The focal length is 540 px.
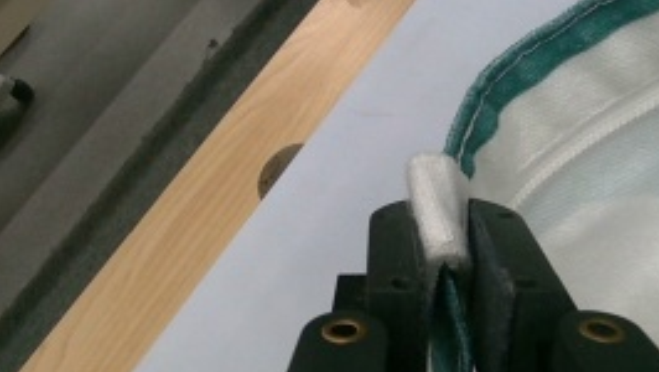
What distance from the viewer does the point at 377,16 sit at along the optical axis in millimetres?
414

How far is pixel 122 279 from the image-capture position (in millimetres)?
419

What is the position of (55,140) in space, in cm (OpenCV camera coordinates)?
(-59.3, -9.8, 124.2)

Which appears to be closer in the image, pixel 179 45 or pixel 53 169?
pixel 53 169

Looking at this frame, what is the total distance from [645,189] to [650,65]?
0.038 m

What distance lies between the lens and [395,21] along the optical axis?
403 millimetres

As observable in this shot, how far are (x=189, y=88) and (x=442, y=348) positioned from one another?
1449 millimetres

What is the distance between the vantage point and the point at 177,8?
5.076ft

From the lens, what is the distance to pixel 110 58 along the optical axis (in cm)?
127.0

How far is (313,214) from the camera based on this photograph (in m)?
0.347

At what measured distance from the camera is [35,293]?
131.8 centimetres

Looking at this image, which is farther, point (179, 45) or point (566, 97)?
point (179, 45)

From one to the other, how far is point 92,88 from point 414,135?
1.114m

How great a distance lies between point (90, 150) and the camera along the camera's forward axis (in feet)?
4.657

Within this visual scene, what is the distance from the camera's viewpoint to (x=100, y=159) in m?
1.412

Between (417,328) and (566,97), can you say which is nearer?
(417,328)

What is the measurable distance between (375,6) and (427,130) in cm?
14.5

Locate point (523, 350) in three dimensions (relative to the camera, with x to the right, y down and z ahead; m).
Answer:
(0.028, 0.023, 0.073)

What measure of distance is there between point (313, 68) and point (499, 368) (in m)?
0.367

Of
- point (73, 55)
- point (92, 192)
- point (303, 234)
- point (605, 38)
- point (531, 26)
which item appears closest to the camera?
point (605, 38)

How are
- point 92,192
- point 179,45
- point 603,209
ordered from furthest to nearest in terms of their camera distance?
point 179,45 → point 92,192 → point 603,209

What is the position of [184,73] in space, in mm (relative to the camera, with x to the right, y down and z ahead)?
(-376, -295, 1477)

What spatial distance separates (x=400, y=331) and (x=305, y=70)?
1.201ft
